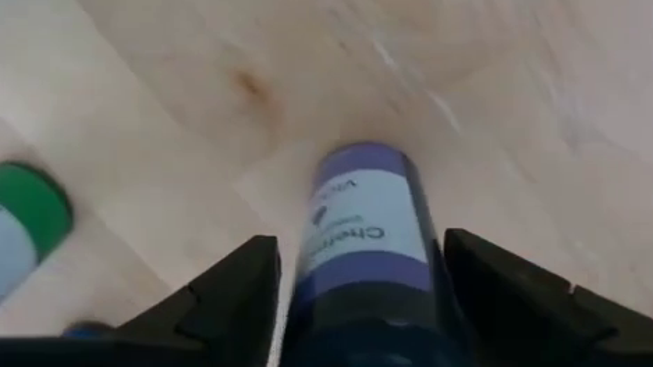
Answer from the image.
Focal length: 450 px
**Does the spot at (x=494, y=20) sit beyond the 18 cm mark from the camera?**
nope

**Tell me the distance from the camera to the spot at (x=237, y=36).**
~12.4 cm

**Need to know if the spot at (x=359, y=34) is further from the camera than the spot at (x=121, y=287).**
nope

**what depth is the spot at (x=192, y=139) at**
~13.9 cm

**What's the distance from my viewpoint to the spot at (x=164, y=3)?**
~12.2 cm

